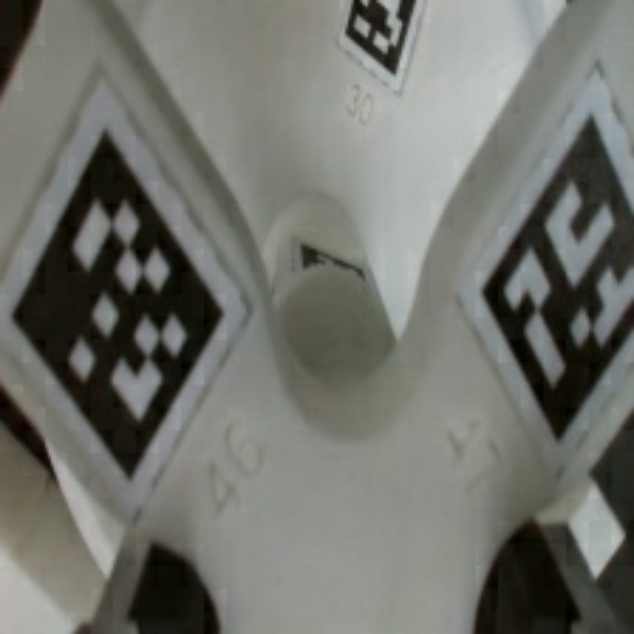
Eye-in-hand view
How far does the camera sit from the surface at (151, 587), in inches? About 2.6 in
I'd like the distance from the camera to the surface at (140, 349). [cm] About 6.0 cm
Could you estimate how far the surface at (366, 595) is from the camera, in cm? About 7.3 cm
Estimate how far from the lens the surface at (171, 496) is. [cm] About 6.6 cm
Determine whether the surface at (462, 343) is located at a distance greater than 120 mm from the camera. No
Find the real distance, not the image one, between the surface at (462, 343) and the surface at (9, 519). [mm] About 169 mm
